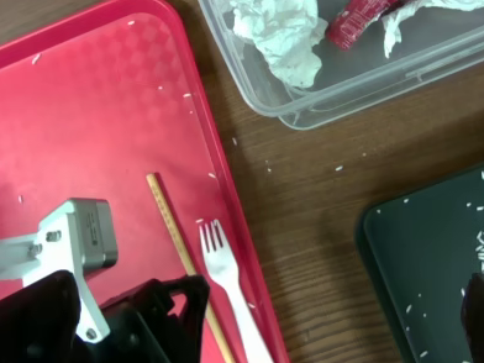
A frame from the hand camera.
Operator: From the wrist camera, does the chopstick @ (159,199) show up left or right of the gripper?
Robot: left
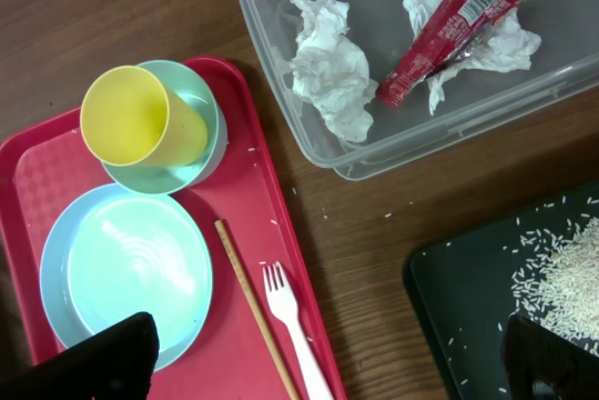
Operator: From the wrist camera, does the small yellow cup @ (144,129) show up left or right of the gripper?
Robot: left
